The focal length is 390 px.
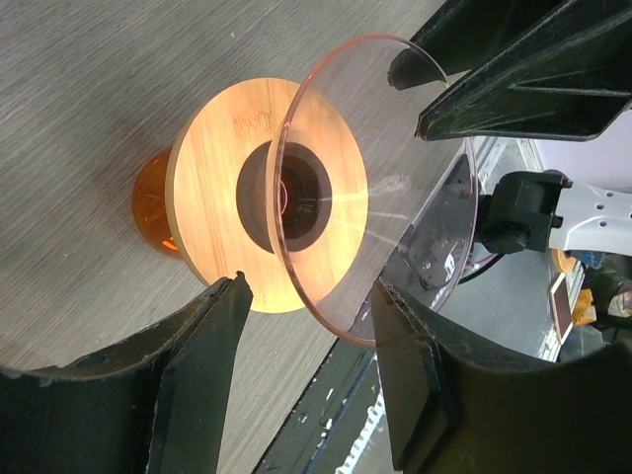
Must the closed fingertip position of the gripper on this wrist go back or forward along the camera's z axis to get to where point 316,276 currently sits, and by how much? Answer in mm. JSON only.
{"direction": "forward", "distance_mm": 54}

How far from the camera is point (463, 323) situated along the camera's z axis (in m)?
0.59

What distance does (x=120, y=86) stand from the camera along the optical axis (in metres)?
0.28

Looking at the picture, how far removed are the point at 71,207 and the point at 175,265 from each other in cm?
8.2

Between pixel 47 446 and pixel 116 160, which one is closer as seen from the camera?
pixel 47 446

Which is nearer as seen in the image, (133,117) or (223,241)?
(223,241)

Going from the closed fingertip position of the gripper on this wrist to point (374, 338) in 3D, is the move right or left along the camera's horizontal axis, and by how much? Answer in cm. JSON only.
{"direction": "right", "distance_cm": 2.5}

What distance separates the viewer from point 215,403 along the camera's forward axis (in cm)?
11.0

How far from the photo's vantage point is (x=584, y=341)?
10.064 feet

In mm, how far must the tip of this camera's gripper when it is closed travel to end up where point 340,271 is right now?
62

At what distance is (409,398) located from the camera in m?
0.10

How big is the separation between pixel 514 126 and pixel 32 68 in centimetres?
28.2

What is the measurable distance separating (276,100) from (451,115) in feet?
0.29

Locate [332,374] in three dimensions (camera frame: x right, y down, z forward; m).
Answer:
(0.017, 0.147, 0.419)

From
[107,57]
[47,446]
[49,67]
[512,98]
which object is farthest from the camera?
[107,57]

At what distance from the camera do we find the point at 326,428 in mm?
417

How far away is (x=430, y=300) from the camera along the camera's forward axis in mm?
173

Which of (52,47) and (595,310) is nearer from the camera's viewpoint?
(52,47)

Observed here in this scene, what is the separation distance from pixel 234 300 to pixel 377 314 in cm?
5.1

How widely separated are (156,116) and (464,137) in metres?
0.23

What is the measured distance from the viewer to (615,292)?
109.06 inches

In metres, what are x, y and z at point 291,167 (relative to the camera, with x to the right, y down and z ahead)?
(-0.013, -0.036, 0.198)

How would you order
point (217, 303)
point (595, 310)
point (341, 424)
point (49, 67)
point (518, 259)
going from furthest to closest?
point (595, 310) > point (518, 259) > point (341, 424) > point (49, 67) > point (217, 303)

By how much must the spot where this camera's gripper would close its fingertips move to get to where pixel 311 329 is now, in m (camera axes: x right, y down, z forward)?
(-0.002, 0.074, 0.249)

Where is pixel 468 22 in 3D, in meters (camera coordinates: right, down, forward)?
(0.064, -0.091, 0.162)

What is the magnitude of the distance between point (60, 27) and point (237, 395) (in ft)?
1.02

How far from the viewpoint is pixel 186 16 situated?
301mm
